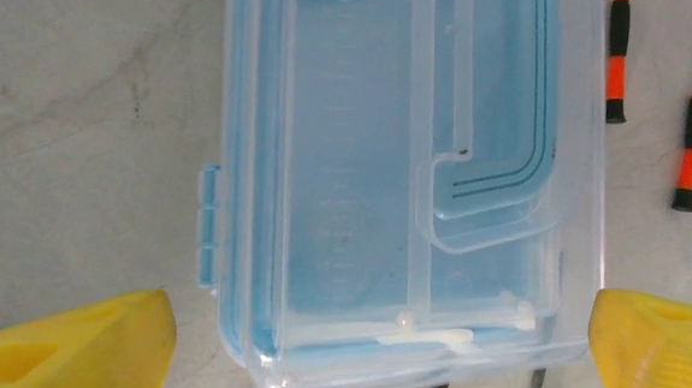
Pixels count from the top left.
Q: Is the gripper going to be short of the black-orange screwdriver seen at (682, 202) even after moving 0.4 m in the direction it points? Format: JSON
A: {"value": false}
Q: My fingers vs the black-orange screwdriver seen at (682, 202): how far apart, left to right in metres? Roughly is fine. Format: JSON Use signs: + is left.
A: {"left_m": -0.23}
